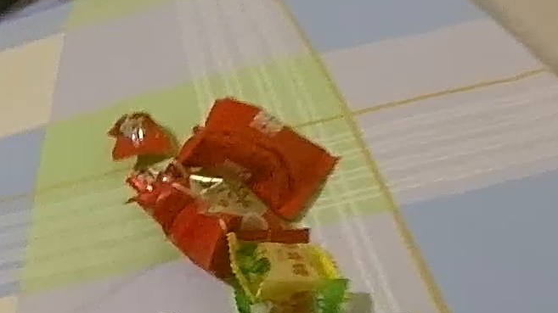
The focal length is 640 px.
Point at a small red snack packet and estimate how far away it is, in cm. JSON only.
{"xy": [244, 144], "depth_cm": 28.3}
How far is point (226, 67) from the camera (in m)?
0.40
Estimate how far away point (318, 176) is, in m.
0.29
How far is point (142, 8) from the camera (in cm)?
50.2
